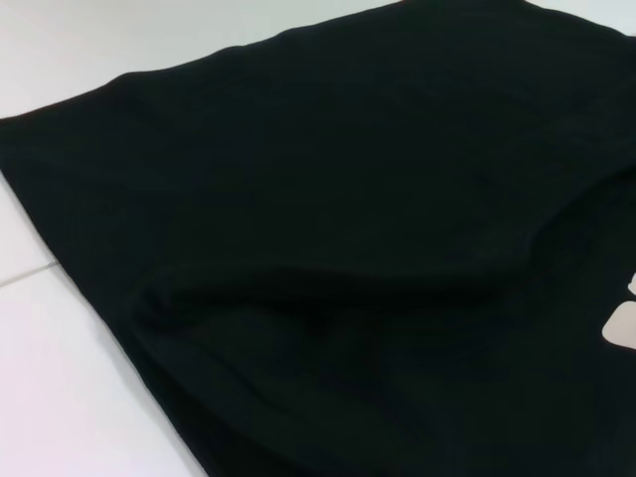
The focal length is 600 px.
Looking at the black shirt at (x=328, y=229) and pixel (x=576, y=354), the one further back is the black shirt at (x=328, y=229).
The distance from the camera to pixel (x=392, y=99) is 0.472 m.
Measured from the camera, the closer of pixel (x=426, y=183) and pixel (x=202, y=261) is pixel (x=202, y=261).
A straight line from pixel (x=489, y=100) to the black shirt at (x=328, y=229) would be 0.203 m long.
